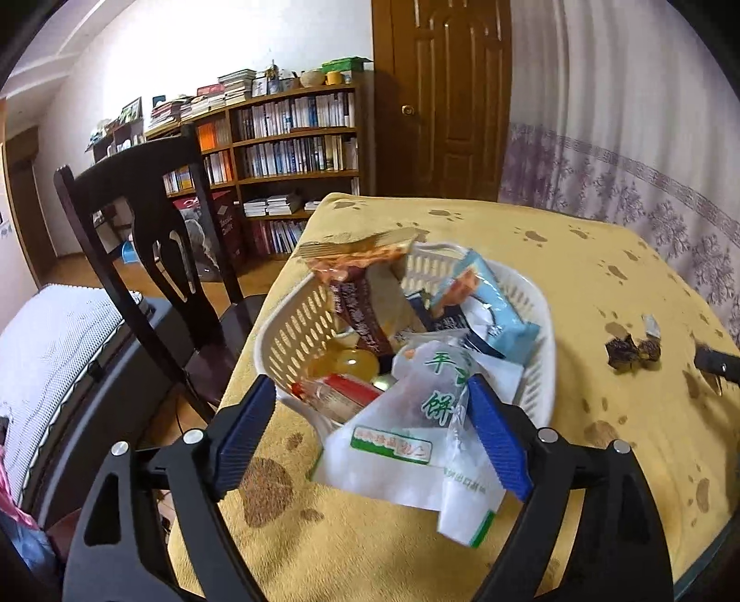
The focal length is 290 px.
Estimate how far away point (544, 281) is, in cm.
32.2
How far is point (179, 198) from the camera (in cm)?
169.9
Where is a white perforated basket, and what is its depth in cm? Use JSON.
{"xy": [299, 327], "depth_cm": 18.6}
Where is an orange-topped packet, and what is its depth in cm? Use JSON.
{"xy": [363, 272], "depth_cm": 16.7}
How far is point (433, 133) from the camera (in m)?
1.481
